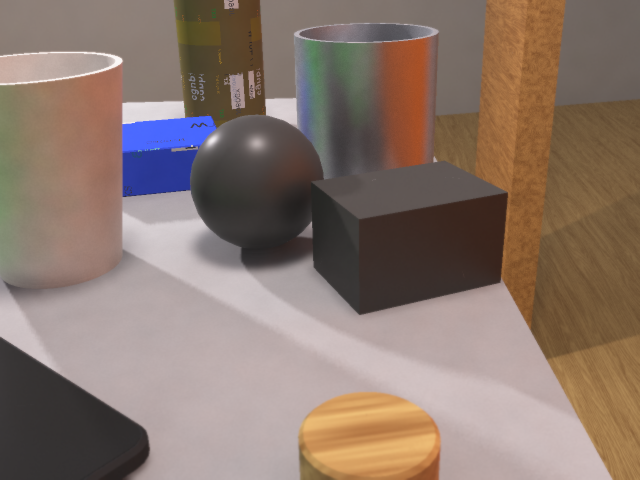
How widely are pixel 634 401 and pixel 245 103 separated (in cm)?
138.7

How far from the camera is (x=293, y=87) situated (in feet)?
12.589

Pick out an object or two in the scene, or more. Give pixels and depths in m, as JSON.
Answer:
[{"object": "mug", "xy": [367, 95], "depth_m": 0.384}, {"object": "block", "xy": [407, 234], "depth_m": 0.298}]

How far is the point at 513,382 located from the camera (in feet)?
0.842

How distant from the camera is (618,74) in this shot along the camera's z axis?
4242 millimetres

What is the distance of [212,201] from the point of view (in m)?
0.337

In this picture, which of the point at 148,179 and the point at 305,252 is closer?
the point at 305,252

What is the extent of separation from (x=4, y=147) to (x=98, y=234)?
0.191 feet

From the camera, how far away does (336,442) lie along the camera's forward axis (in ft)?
0.632

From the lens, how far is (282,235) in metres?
0.347

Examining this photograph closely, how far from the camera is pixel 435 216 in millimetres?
300

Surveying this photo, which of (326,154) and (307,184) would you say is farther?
(326,154)

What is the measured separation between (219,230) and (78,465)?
0.156m

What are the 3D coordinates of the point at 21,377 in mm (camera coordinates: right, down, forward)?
(-104, 48, 252)

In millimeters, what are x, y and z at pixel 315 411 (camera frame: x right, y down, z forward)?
(-1, 49, 205)

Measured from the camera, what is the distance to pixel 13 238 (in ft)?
1.050

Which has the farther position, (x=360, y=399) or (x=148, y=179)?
(x=148, y=179)

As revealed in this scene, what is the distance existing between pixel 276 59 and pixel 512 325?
361.5cm
